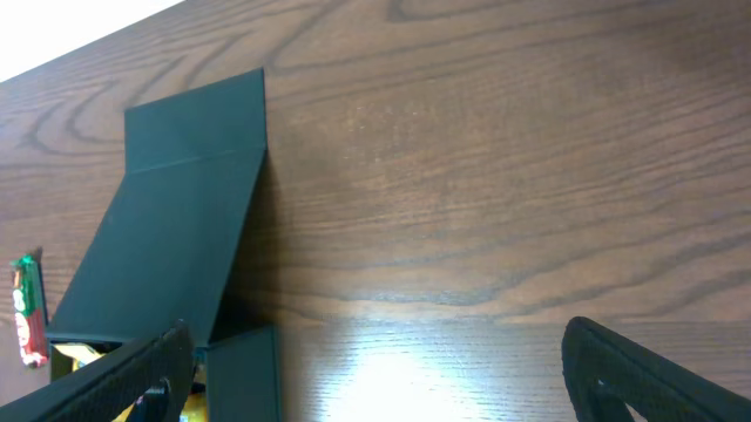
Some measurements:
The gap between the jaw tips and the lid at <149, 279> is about 30.8 centimeters.
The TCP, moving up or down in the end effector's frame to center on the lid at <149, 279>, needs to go 12.3 centimeters down.
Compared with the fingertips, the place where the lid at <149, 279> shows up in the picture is higher.
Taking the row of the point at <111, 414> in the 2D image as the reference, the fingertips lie above it.
